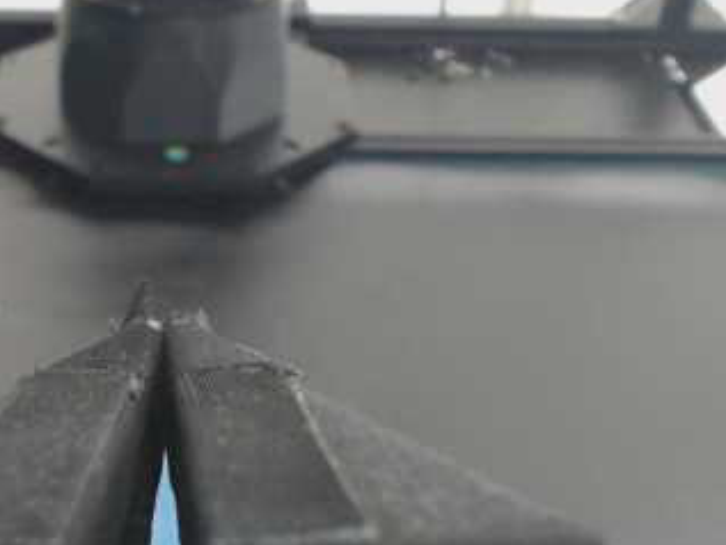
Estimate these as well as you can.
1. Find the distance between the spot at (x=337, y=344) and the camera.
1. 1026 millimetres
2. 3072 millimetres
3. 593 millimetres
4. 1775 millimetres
3.
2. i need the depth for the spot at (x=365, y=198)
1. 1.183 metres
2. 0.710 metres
2.
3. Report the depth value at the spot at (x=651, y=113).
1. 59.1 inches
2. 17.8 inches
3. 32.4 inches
3.
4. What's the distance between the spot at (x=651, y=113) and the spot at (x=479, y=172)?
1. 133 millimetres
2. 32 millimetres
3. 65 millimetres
1.
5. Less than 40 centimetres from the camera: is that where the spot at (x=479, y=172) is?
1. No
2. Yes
1.
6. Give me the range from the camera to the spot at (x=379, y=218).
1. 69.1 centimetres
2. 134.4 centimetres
1.
